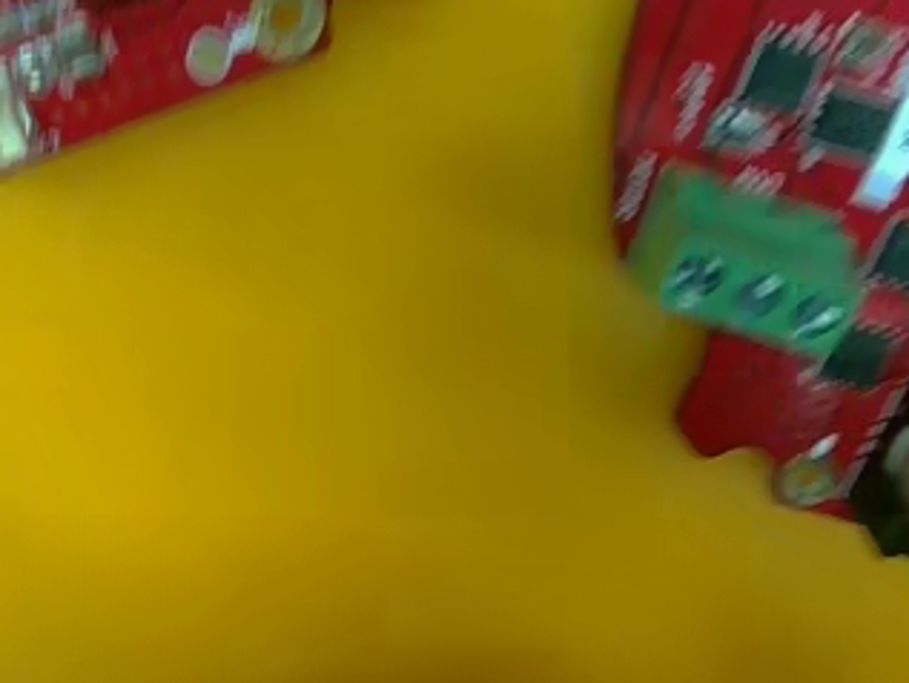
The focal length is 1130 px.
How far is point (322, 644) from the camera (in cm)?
12.8
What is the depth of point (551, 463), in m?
0.117
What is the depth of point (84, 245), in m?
0.106
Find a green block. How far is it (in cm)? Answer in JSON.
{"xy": [695, 245], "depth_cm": 8.9}
